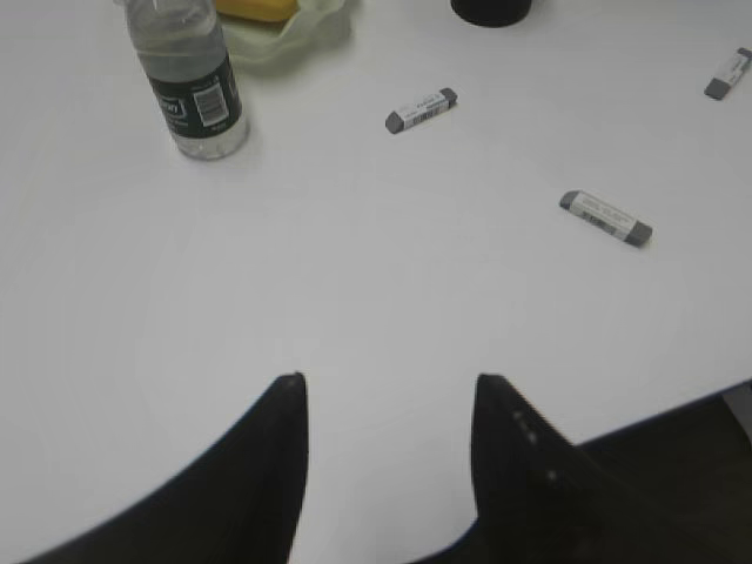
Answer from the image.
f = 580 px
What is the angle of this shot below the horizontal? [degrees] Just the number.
59
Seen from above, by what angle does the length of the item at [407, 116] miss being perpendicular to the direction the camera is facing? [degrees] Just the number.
33
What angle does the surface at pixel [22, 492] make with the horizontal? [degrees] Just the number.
0
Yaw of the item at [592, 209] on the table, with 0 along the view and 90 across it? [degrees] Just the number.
50
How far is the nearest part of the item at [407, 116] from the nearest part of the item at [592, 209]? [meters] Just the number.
0.125
